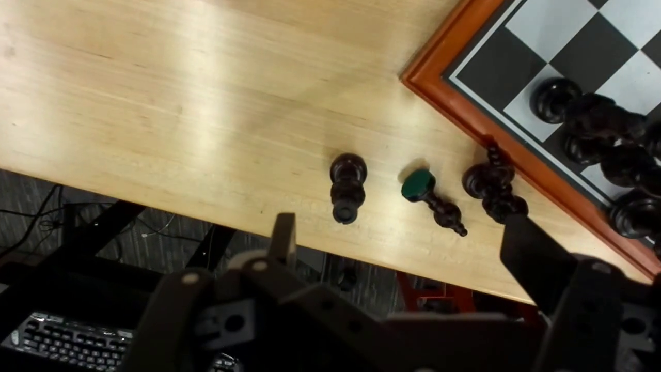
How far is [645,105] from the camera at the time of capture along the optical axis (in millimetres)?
257

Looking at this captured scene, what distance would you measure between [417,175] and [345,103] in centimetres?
8.0

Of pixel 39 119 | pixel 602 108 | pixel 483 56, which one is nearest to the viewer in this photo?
pixel 602 108

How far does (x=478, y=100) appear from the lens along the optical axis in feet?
0.863

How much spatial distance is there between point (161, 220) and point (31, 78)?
1.289 metres

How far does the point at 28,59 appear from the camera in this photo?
0.976 ft

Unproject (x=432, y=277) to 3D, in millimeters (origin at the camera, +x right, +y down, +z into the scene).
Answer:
(93, 84, 348)

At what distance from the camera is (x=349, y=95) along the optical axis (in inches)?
11.33

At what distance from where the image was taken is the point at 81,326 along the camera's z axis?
2.324 ft

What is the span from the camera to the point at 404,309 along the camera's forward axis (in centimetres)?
165.4

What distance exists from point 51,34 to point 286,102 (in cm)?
18.4

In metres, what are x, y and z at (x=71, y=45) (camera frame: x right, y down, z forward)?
(-0.198, -0.108, 0.290)

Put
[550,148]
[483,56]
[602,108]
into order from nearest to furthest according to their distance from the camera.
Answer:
1. [602,108]
2. [483,56]
3. [550,148]

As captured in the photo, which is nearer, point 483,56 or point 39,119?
point 483,56

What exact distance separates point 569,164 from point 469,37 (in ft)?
0.394

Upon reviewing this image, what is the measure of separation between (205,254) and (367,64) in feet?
2.423

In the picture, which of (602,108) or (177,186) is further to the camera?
(177,186)

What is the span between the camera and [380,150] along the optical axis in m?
0.304

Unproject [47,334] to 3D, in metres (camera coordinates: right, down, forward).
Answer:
(-0.519, 0.270, 0.694)

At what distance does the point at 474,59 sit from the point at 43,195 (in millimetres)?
1769

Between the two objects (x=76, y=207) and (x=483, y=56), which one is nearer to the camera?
(x=483, y=56)

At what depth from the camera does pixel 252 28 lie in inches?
10.79

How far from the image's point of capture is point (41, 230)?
4.673 feet
